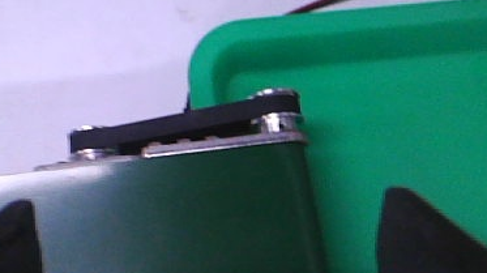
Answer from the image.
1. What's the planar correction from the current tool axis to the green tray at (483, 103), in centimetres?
right 16.2 / down 8.5
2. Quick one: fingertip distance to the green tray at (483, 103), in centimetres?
31.7
